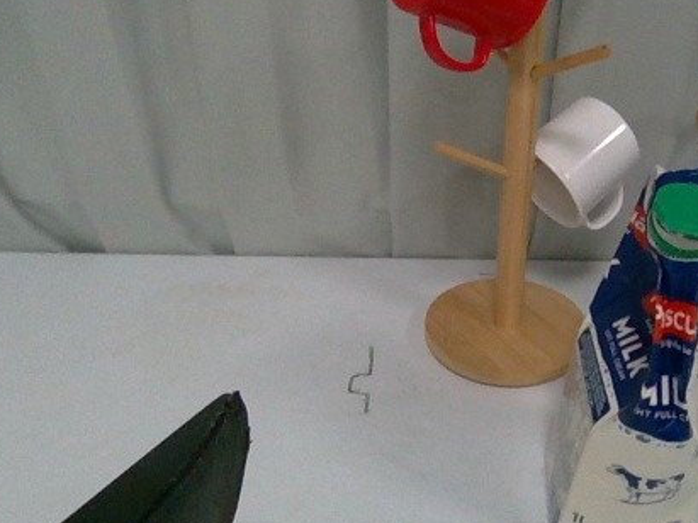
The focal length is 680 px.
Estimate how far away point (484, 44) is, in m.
0.38
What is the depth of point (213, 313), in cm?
54.5
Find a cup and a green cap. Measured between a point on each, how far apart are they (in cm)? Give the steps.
Cup: pixel (588, 146), depth ≈ 45.5 cm
Green cap: pixel (690, 214), depth ≈ 26.7 cm
Offset across the image ≈ 5.8 cm
Depth offset = 45.5 − 26.7 = 18.8 cm
Total distance = √(offset across the image² + depth offset²) = √(5.8² + 18.8²) = 19.7 cm
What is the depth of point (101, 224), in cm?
58.8
